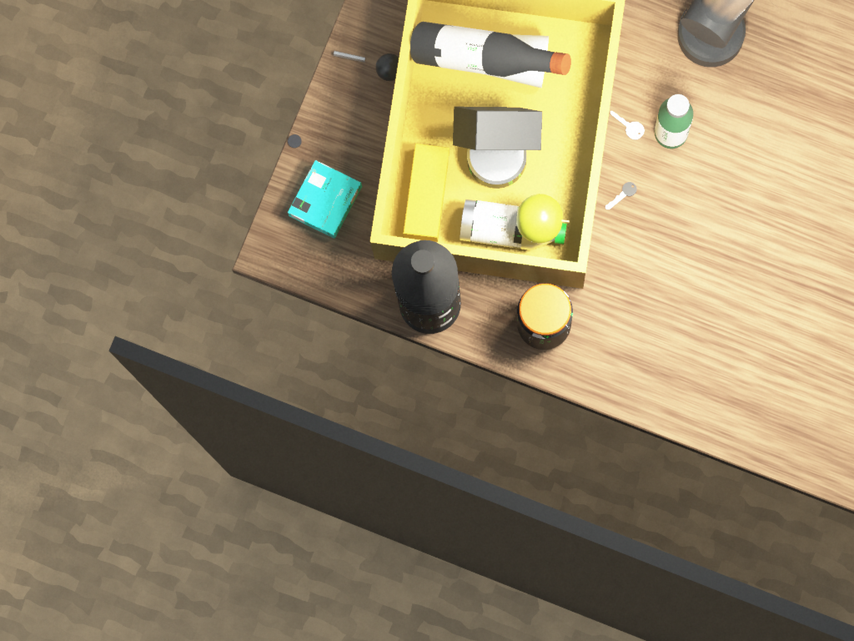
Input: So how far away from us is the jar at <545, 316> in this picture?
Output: 3.51 m
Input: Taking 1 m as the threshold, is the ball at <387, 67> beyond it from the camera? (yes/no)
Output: yes
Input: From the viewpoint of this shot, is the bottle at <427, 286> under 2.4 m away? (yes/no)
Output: no
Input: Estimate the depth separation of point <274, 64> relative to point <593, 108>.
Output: 0.91 m
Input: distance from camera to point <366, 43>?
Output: 3.71 m
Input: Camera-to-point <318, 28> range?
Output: 4.60 m
